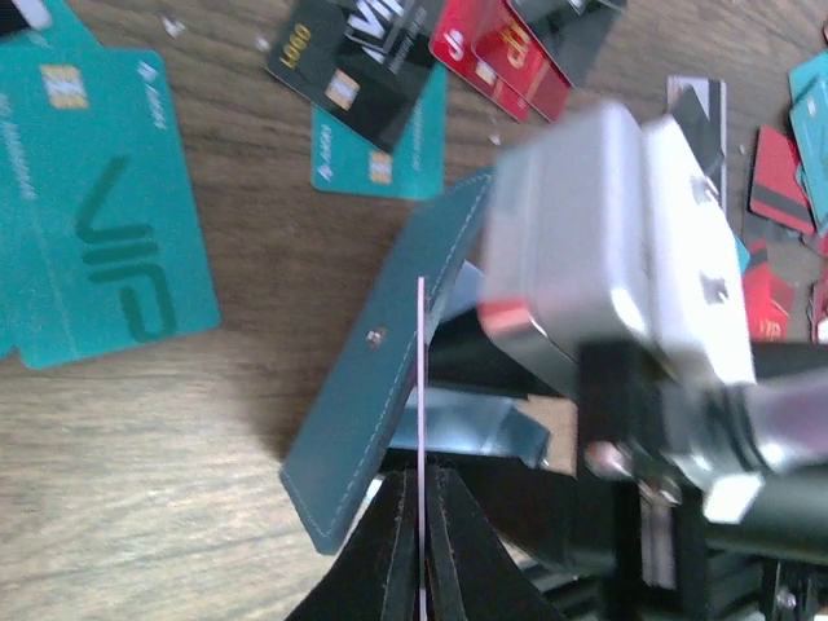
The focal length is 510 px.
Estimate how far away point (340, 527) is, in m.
0.123
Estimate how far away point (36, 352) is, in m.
0.142
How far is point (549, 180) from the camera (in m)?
0.082
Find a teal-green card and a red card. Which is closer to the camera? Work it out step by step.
Teal-green card: at (105, 258), depth ≈ 14.9 cm
Red card: at (507, 48), depth ≈ 21.2 cm
Depths: 14.9 < 21.2
Closer to the camera: teal-green card
